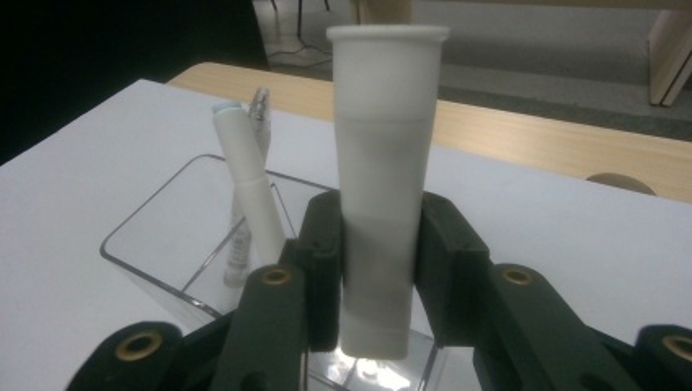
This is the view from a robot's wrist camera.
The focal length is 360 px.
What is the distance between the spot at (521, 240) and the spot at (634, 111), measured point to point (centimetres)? Roughly 148.7 centimetres
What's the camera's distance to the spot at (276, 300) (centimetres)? Roughly 6.4 centimetres
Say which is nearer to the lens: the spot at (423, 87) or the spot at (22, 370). The spot at (423, 87)
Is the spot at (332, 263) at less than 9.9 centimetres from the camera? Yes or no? Yes
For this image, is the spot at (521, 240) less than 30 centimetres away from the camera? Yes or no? Yes
